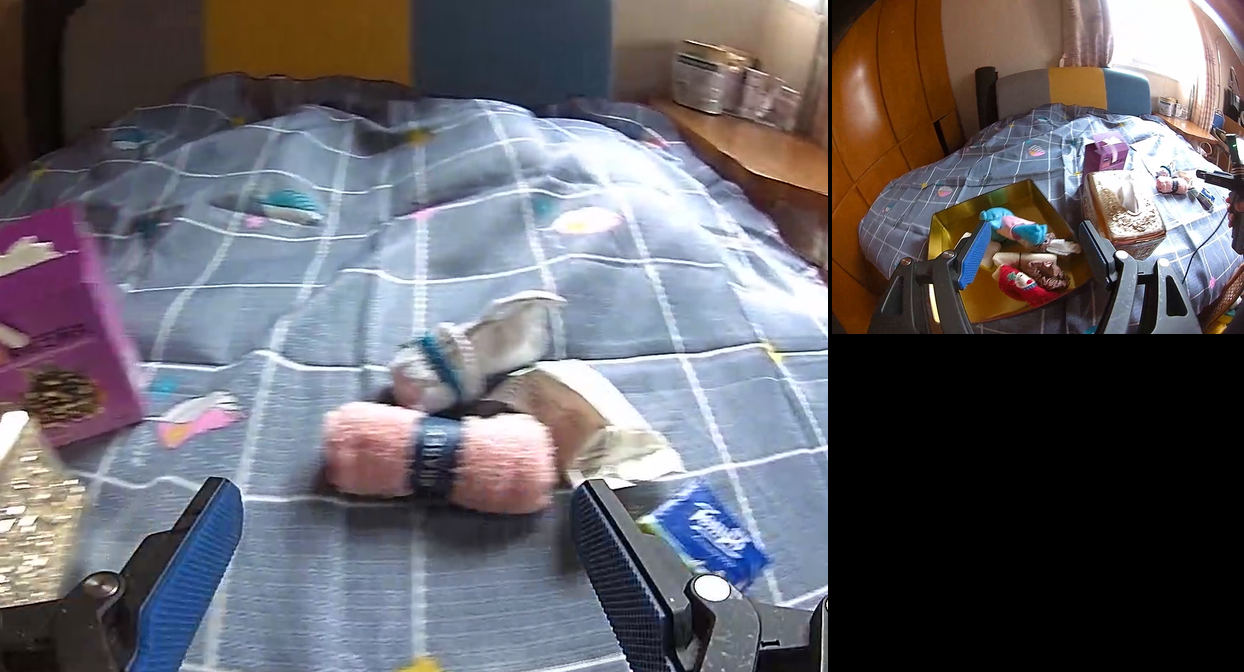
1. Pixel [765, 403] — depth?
around 31.7 cm
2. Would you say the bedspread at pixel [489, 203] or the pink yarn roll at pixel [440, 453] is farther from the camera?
the bedspread
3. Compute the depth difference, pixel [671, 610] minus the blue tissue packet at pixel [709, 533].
around -15.5 cm
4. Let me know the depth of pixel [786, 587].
around 20.9 cm
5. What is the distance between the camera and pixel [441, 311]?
around 39.2 cm
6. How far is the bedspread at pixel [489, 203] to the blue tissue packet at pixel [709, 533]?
around 36.5 cm
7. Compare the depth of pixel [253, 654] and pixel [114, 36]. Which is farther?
pixel [114, 36]
